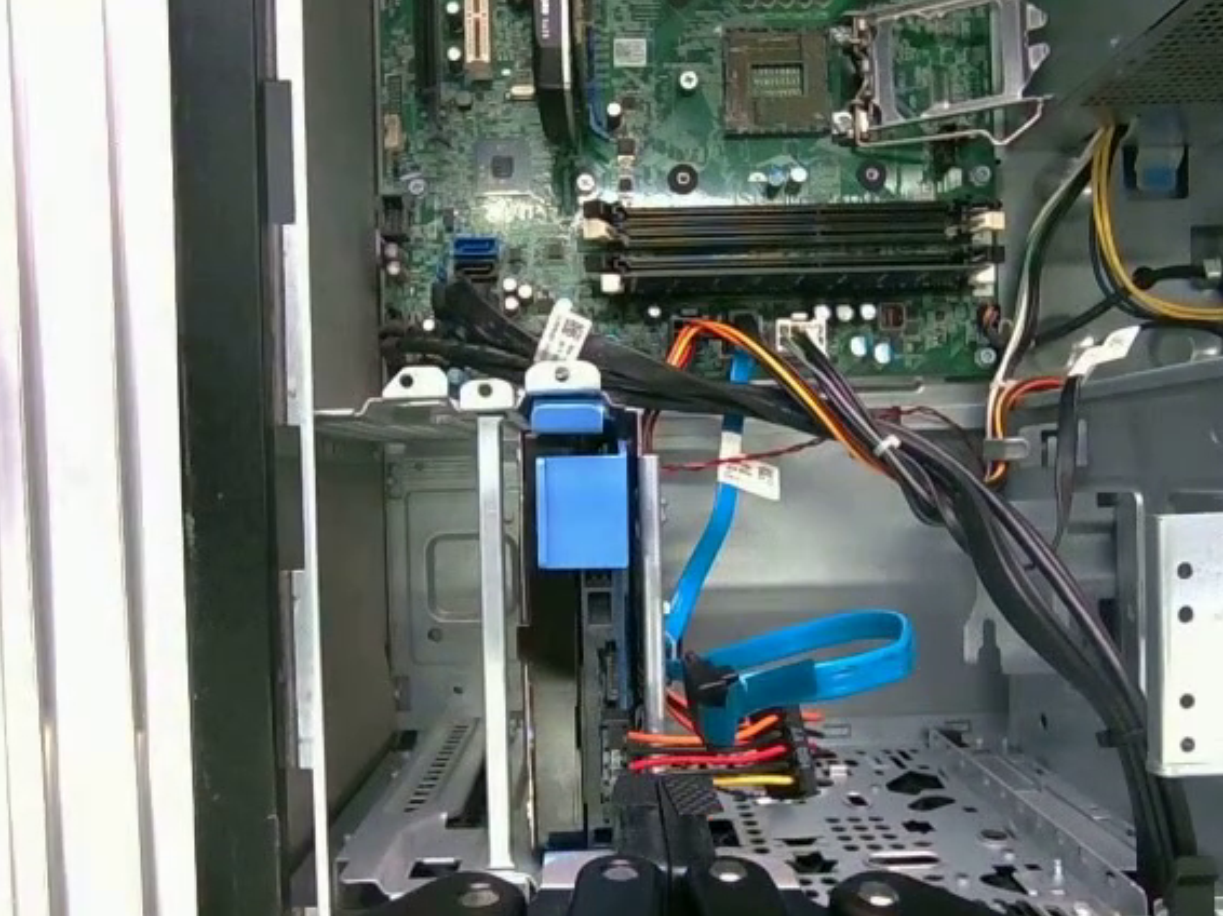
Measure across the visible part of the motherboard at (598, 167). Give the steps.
Real size ≈ 24.4 cm
Edges: (381, 167), (997, 167)
Size in the image = 997 − 381 = 616 px
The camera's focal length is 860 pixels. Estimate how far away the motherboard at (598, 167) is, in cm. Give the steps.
Distance = focal length × real size ÷ size in the image = 860 × 24.4 ÷ 616 = 34.1 cm
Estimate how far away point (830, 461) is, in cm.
35.8
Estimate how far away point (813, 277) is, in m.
0.318
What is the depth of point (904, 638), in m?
0.203
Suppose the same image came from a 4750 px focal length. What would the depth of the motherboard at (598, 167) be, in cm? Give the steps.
Distance = focal length × real size ÷ size in the image = 4750 × 24.4 ÷ 616 = 188.1 cm
